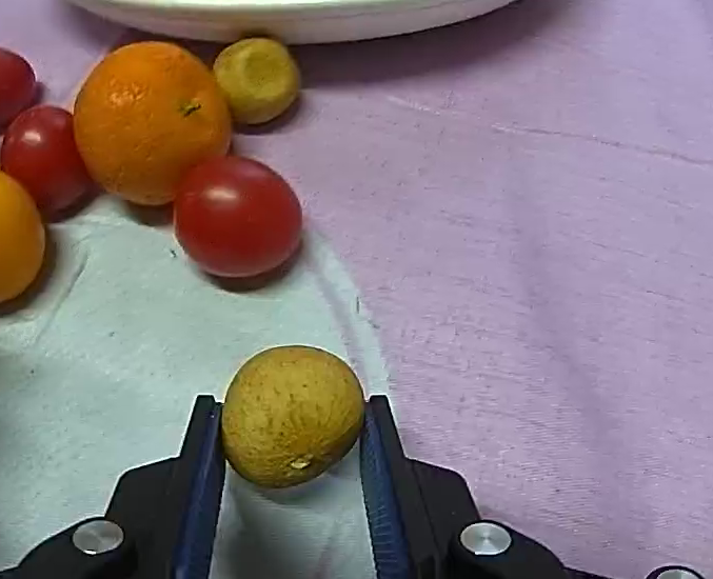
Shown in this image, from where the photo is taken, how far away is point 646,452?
13.6 cm

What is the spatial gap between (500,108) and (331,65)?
0.06 metres

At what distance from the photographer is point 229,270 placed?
0.503ft

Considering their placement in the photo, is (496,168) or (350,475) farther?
(496,168)

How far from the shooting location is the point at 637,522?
4.99 inches

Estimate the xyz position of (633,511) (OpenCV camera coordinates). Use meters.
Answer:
(0.062, 0.049, 0.128)

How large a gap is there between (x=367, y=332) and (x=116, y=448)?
0.213ft

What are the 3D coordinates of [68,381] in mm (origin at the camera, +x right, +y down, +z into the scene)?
(-70, 23, 147)

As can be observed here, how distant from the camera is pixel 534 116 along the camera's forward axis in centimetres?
19.9

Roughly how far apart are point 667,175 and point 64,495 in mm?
189

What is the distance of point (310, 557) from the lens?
12.5 cm

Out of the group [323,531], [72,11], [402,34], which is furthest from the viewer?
[72,11]

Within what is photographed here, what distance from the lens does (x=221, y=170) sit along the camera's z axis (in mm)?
152

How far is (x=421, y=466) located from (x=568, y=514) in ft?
0.17

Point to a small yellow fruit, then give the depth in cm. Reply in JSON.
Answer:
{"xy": [256, 78], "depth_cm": 18.0}

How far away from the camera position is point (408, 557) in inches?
3.10

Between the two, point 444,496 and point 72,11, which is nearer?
point 444,496

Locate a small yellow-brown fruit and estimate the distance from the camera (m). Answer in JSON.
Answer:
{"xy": [293, 415], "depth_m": 0.108}

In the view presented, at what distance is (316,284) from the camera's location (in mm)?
163
